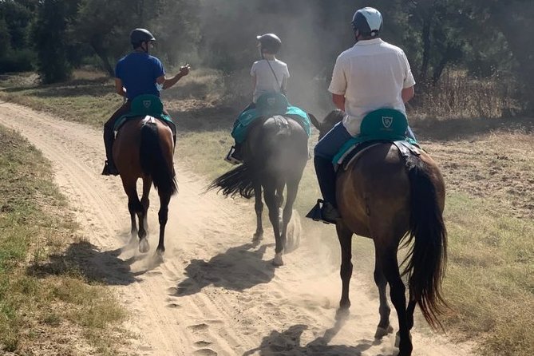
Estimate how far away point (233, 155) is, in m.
8.688
